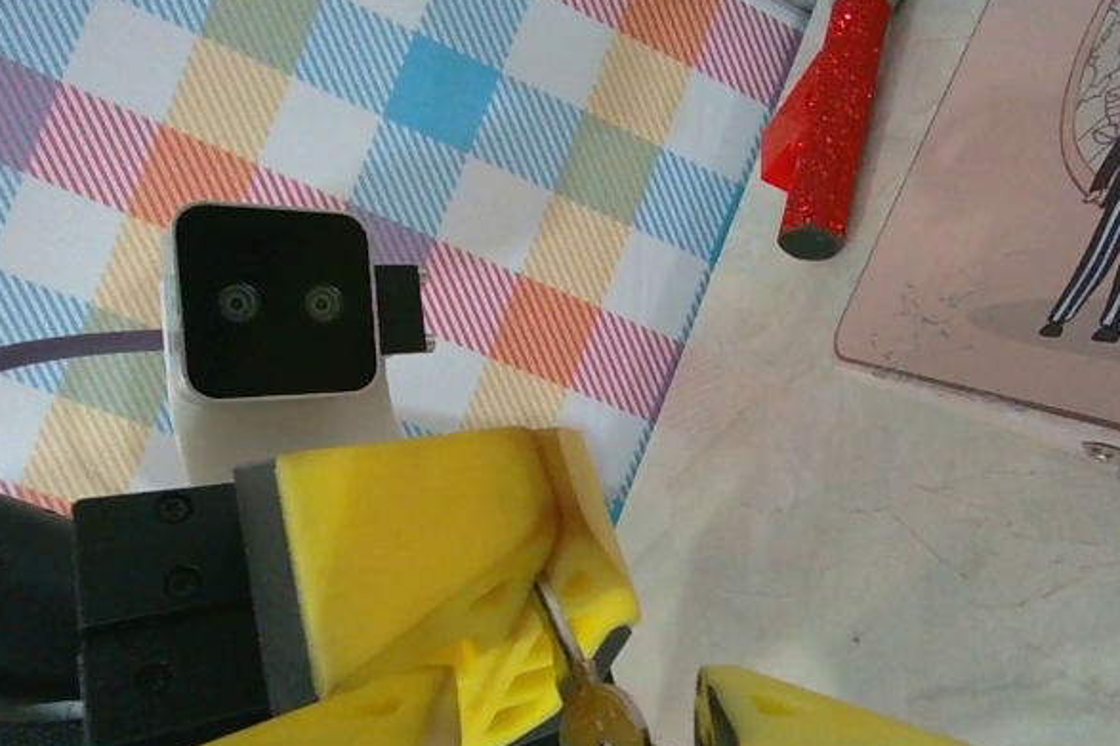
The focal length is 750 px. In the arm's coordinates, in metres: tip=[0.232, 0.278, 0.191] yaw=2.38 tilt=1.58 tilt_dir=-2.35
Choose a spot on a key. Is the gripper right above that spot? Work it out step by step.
Key: at (603, 722)
Spot straight below the gripper: (575, 703)
Offset right in the image ≈ 0.005 m
Offset up in the image ≈ -0.007 m
Image right, in the arm's axes = (cos(yaw), sin(yaw)) = (cos(2.38), sin(2.38)) = (-0.724, 0.690)
Image up, in the arm's axes = (-sin(yaw), cos(yaw)) = (-0.690, -0.724)
Move = offset right * image right + offset up * image up = 0.005 * (-0.724, 0.690) + (-0.007) * (-0.690, -0.724) = (0.001, 0.009) m
Target = tip + move = (0.232, 0.278) + (0.001, 0.009) = (0.233, 0.287) m
Distance to move = sqrt(0.001^2 + 0.009^2) = 0.009 m
Lined up (within 0.02 m)? 0.009 < 0.02, so yes
